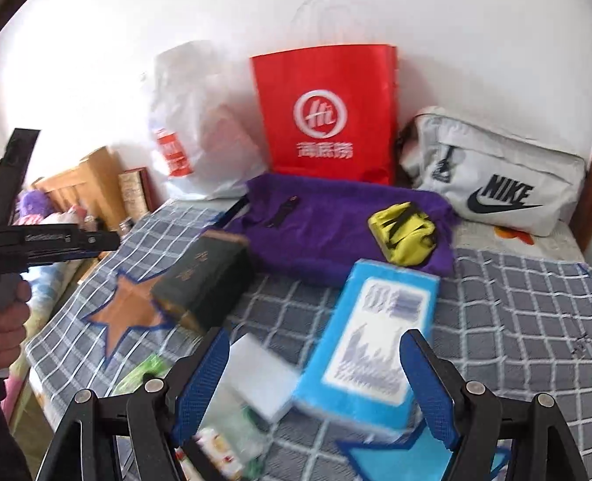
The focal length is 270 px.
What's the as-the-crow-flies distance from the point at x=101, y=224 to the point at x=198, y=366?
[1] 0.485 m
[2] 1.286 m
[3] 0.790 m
2
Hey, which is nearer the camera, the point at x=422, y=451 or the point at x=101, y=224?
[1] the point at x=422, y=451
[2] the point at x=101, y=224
1
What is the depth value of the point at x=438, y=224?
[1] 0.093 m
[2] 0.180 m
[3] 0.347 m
3
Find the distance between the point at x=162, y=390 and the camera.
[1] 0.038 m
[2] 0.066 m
2
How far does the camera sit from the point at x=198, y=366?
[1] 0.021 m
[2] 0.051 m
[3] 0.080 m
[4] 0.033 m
3
